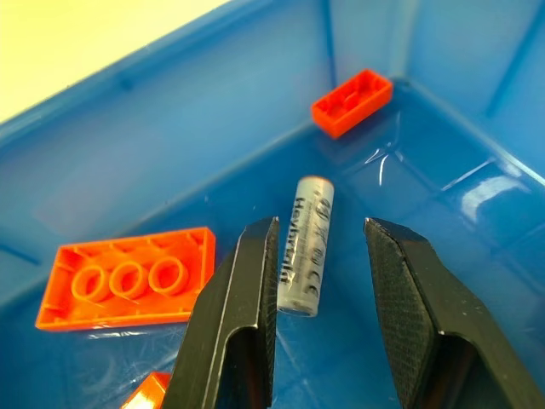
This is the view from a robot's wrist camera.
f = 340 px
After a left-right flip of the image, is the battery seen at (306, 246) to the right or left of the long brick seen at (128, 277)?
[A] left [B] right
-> [A] left
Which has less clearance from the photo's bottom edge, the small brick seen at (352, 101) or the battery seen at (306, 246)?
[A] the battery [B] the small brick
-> [A] the battery
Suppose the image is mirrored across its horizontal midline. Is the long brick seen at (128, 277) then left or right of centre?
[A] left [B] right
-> [A] left
